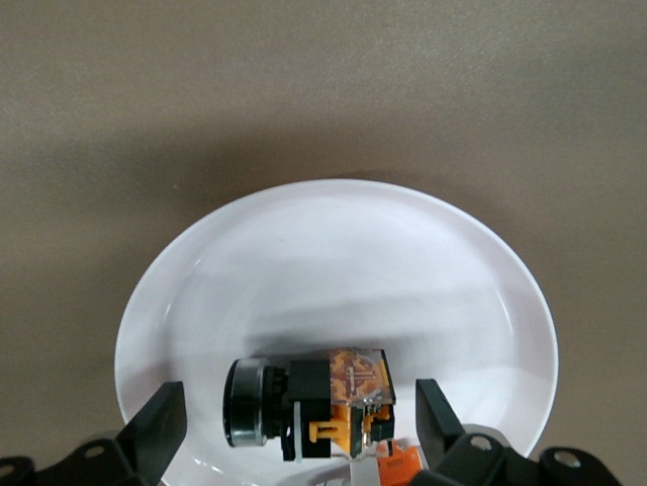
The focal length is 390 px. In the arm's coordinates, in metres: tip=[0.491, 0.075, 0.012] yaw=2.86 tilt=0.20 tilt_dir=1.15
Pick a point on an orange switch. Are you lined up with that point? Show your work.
Orange switch: pixel (320, 408)
Where the gripper would land: (299, 387)
Offset right in the picture ≈ 0.009 m
Offset up in the picture ≈ 0.004 m
Picture right, in the arm's axes = (cos(yaw), sin(yaw)) = (cos(2.86), sin(2.86)) = (-0.961, 0.278)
Picture up, in the arm's axes = (-sin(yaw), cos(yaw)) = (-0.278, -0.961)
Move = offset right × picture right + offset up × picture up = 0.009 × (-0.961, 0.278) + 0.004 × (-0.278, -0.961) = (-0.010, -0.001) m
New position = tip + move = (0.491, 0.075) + (-0.010, -0.001) = (0.481, 0.074) m
Distance to move = √((-0.010)² + (-0.001)²) = 0.010 m
Lined up (within 0.02 m)? 0.010 < 0.02, so yes
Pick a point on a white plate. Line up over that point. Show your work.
White plate: pixel (344, 253)
Where the gripper would land: (299, 387)
Offset right in the picture ≈ 0.019 m
Offset up in the picture ≈ 0.054 m
Picture right, in the arm's axes = (cos(yaw), sin(yaw)) = (cos(2.86), sin(2.86)) = (-0.961, 0.278)
Picture up, in the arm's axes = (-sin(yaw), cos(yaw)) = (-0.278, -0.961)
Move = offset right × picture right + offset up × picture up = 0.019 × (-0.961, 0.278) + 0.054 × (-0.278, -0.961) = (-0.033, -0.047) m
New position = tip + move = (0.491, 0.075) + (-0.033, -0.047) = (0.458, 0.028) m
Distance to move = √((-0.033)² + (-0.047)²) = 0.057 m
Already lined up (within 0.02 m)? 0.057 ≥ 0.02, so no
